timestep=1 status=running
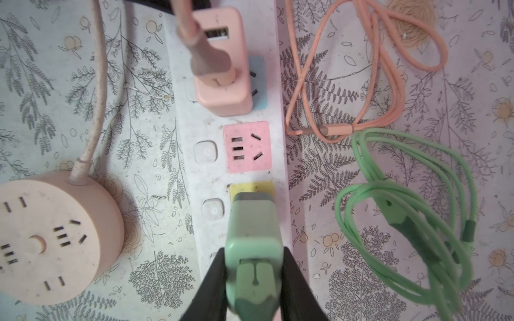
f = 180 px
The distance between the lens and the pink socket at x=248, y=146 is thirteen centimetres.
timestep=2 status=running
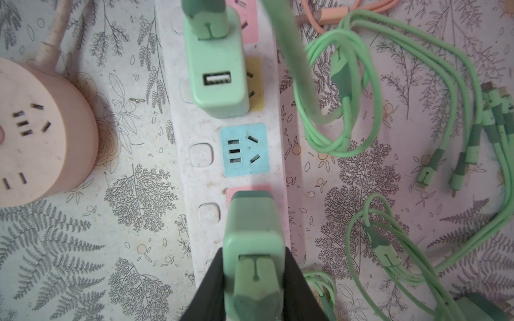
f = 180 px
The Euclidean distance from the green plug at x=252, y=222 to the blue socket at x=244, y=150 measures six centimetres.
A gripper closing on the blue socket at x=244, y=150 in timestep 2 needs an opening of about three centimetres.
